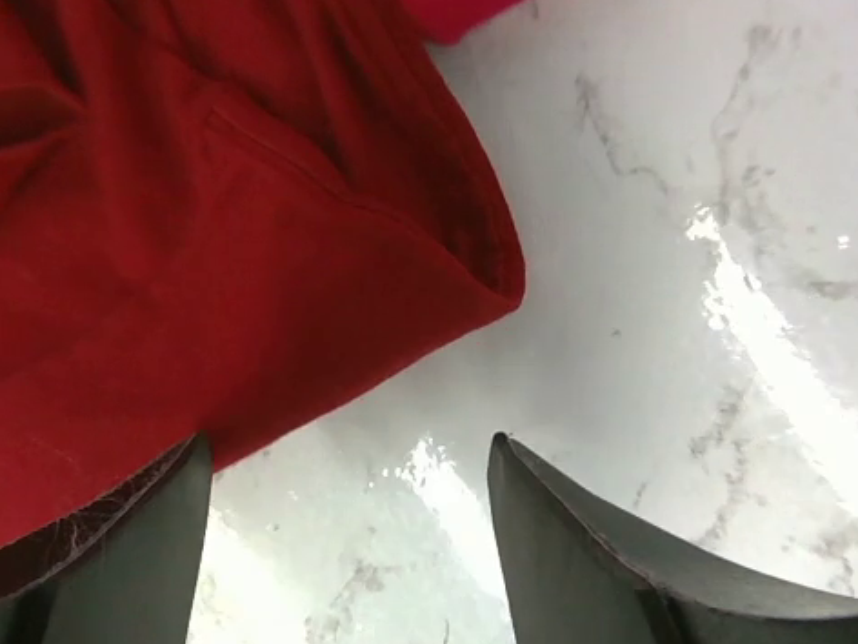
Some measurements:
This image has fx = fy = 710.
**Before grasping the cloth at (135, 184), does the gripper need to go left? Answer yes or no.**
yes

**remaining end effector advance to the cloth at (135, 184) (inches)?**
2.0 inches

